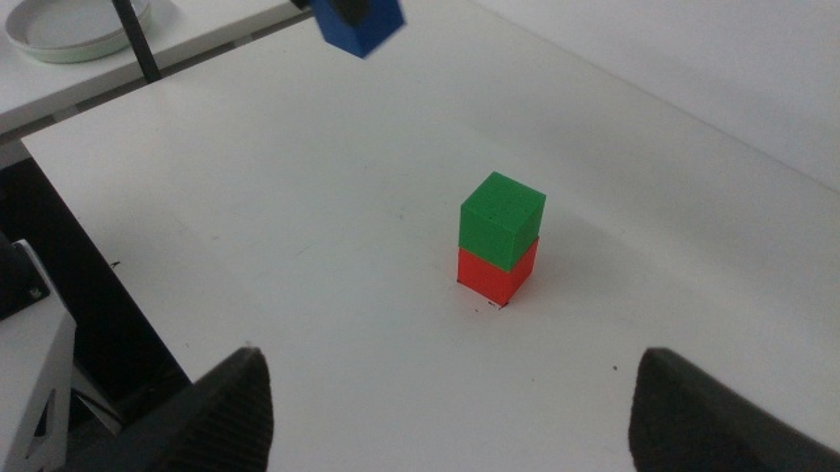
I'm wondering whether the green cube near [503, 207] is less wide than 3 centimetres. True or false? -> False.
Could you tell me how far apart the dark pole near [129, 21] and the green cube near [503, 207] really are? (in centimetres) Roughly is fine. Spell it out. -> Fifty-two centimetres.
What's the distance to the white dish near [66, 32] from the camera position? (in centimetres) Roughly is fine. Spell it out. -> Eighty centimetres.
